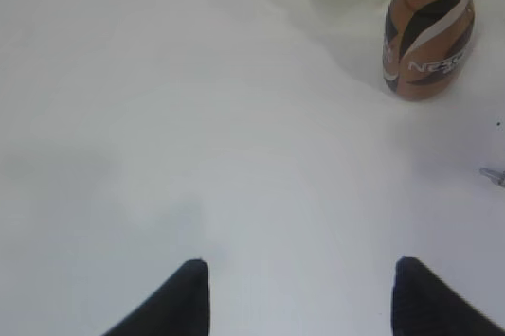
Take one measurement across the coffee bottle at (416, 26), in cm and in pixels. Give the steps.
Real span ≈ 5.3 cm
Endpoints: (386, 25), (472, 30)
Span in the image = sqrt((472 - 386)^2 + (30 - 25)^2) = 86 px
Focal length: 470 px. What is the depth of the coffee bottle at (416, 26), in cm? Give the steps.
Distance = focal length * real span / span in the image = 470 * 5.3 / 86 = 29.0 cm
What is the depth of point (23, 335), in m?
0.370
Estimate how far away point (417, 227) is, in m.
0.345
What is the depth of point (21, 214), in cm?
39.9
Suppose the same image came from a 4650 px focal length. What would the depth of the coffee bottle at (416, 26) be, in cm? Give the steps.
Distance = focal length * real span / span in the image = 4650 * 5.3 / 86 = 286.6 cm
